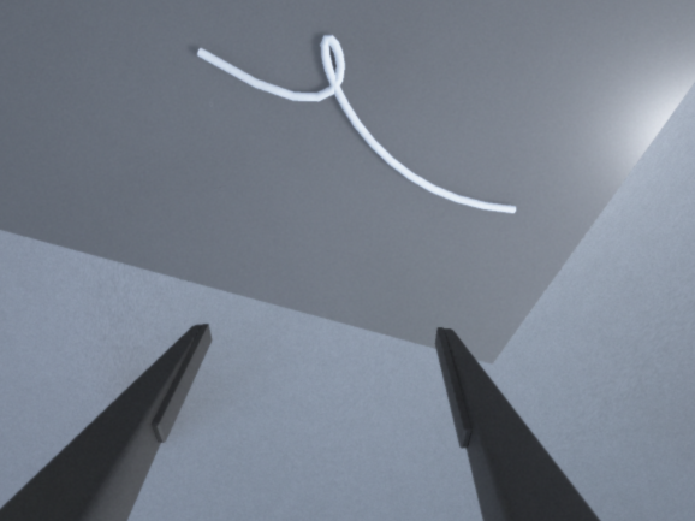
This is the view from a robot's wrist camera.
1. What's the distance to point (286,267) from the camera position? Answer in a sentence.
Looking through the camera, point (286,267) is about 420 millimetres away.
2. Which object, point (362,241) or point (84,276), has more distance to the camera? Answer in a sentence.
Between point (84,276) and point (362,241), the one that lies farther from the camera is point (84,276).
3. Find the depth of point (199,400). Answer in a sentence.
The distance from the camera to point (199,400) is 1720 millimetres.
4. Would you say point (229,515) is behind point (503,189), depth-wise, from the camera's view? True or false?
true
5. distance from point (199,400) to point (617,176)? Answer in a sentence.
The estimated distance from point (617,176) to point (199,400) is 1760 millimetres.
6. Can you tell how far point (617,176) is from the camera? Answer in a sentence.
Point (617,176) appears at a camera distance of 346 millimetres.
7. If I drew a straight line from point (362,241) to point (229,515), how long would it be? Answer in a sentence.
Point (362,241) and point (229,515) sit about 2431 millimetres from each other.
